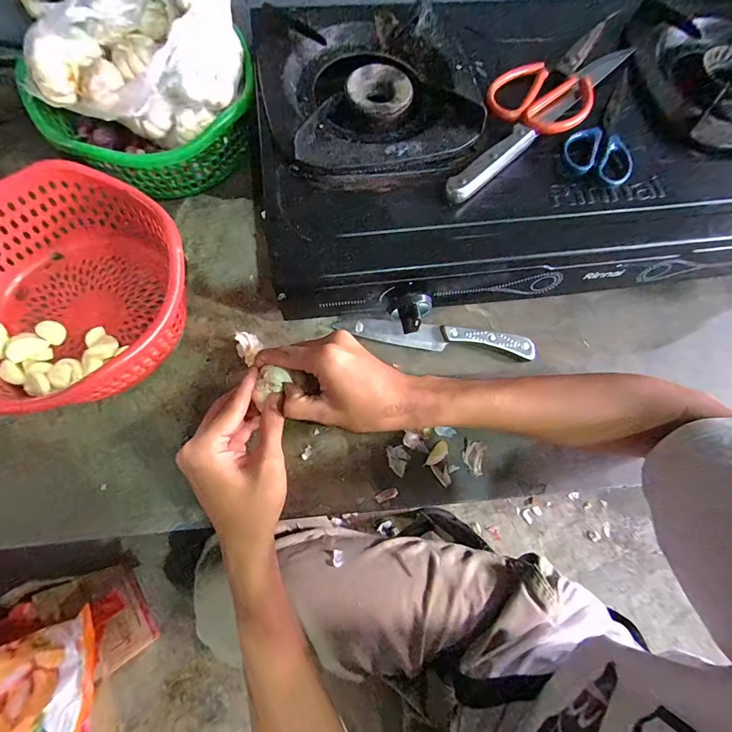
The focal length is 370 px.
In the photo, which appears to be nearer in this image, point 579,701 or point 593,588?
point 579,701

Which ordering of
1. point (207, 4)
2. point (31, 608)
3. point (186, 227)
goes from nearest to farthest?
point (207, 4), point (186, 227), point (31, 608)

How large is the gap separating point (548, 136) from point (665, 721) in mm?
446

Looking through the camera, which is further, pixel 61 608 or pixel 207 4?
pixel 61 608

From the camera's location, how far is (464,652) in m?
0.426

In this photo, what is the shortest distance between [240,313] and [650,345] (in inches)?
17.65

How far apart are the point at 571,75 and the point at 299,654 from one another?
1.983 ft

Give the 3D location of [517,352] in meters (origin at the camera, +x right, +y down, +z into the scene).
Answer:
(0.157, -0.014, 0.387)

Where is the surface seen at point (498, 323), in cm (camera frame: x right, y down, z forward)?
(14.6, -4.6, 41.1)

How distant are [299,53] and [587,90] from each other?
11.60 inches

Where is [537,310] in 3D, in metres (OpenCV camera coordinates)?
(0.190, -0.062, 0.414)

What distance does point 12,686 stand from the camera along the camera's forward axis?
1.906 feet

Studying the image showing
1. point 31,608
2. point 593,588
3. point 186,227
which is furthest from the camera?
point 593,588

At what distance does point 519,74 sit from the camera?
388 millimetres

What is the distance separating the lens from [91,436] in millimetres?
352

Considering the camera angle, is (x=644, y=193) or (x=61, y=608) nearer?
(x=644, y=193)

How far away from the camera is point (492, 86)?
38.6 cm

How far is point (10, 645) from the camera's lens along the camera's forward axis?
59.5 cm

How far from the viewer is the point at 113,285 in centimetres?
39.9

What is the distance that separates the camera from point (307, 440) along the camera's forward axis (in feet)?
1.191

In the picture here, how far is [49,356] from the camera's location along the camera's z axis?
36.5 centimetres

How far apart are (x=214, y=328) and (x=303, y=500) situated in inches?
7.78

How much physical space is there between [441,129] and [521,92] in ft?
0.337
